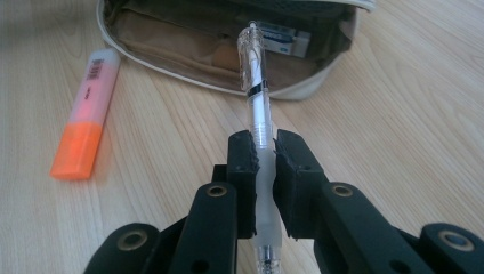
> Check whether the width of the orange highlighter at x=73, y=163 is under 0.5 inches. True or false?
false
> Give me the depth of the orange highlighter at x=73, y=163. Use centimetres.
The orange highlighter at x=73, y=163 lies at roughly 16.2 centimetres from the camera.
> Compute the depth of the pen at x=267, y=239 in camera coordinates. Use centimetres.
In this image, the depth of the pen at x=267, y=239 is roughly 8.6 centimetres.
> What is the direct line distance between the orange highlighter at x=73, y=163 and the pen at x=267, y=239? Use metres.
The vector from the orange highlighter at x=73, y=163 to the pen at x=267, y=239 has a length of 0.143 metres.
